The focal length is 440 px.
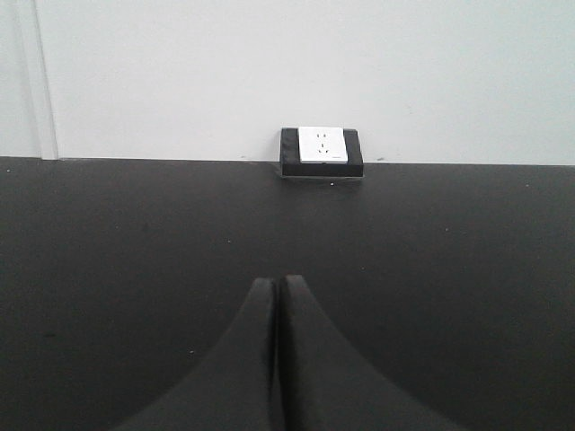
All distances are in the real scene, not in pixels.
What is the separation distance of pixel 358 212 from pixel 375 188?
0.372 feet

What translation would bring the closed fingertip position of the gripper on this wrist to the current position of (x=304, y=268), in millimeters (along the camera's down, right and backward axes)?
(53, 29, -377)

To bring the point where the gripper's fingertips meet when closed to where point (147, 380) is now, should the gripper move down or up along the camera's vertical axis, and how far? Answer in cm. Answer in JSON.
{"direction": "down", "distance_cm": 11.1}

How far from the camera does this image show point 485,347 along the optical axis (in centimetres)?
38.6

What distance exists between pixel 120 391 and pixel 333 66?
655 mm

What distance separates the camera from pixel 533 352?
38.1 cm

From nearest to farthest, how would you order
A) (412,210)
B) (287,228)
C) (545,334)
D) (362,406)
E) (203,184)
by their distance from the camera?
(362,406), (545,334), (287,228), (412,210), (203,184)

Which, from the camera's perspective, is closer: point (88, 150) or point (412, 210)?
point (412, 210)

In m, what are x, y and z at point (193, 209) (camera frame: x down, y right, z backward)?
(0.021, -0.121, -0.639)

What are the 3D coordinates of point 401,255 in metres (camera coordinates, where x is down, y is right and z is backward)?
(0.073, 0.149, -0.534)

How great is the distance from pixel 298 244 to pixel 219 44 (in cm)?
42.7

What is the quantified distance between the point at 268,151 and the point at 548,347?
58.6 centimetres

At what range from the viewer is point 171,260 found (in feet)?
1.654

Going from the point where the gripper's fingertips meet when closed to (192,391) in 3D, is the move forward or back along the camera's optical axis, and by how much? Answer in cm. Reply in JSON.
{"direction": "back", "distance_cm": 5.3}

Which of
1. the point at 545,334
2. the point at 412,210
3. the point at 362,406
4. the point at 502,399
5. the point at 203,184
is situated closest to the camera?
the point at 362,406

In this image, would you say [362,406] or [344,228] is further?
[344,228]

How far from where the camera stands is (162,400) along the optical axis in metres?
0.064

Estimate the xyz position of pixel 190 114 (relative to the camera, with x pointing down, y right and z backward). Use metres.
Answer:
(-0.152, -0.163, -0.833)

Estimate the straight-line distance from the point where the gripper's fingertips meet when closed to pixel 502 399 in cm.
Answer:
29.6

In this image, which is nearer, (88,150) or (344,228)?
(344,228)

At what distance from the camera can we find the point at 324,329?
89 millimetres

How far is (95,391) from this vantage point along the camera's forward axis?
0.327 metres

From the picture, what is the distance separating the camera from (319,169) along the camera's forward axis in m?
0.786

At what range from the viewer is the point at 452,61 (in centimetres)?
82.2

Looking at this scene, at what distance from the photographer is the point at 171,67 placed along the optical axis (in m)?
0.800

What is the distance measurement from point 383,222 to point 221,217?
8.93 inches

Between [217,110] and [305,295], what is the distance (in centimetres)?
75.9
